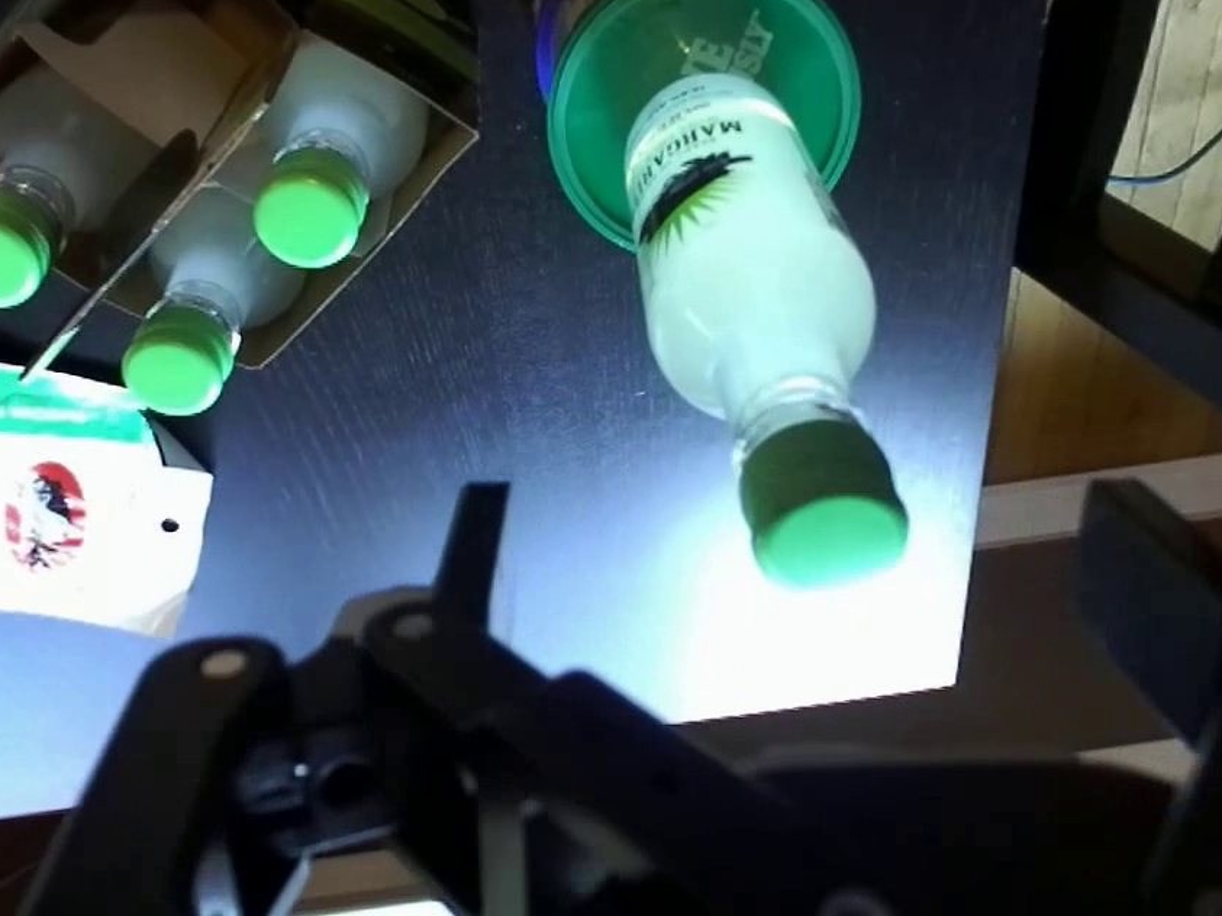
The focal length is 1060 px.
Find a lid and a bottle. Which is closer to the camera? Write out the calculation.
Lid: at (822, 508), depth ≈ 17.1 cm
Bottle: at (63, 152), depth ≈ 29.2 cm
Comparison: 17.1 < 29.2
Closer to the camera: lid
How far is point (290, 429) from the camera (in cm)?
49.3
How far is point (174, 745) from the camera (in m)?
0.10
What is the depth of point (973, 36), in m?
0.42
